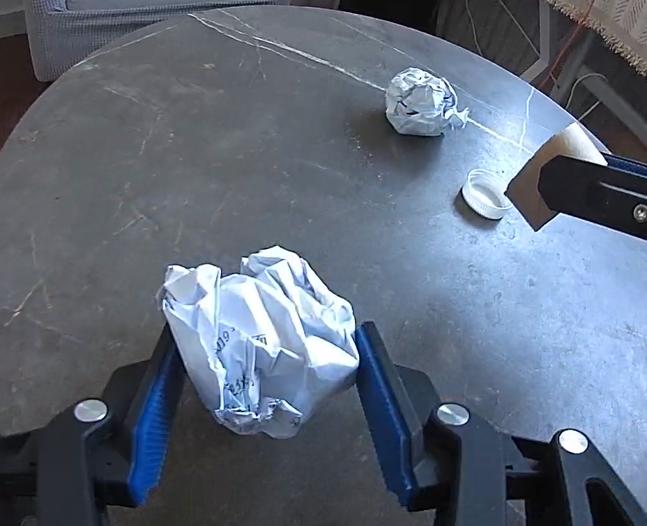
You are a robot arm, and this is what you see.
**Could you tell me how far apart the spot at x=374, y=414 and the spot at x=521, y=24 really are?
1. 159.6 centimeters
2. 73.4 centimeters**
1

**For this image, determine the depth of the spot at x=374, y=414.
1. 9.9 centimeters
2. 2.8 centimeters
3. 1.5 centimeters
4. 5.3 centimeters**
1

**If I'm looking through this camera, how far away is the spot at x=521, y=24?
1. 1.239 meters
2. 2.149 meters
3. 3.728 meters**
1

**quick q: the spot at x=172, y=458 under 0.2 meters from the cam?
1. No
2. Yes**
2

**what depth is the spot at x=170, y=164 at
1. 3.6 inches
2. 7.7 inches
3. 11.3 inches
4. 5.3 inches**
2

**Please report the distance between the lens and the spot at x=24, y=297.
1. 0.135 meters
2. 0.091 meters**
1

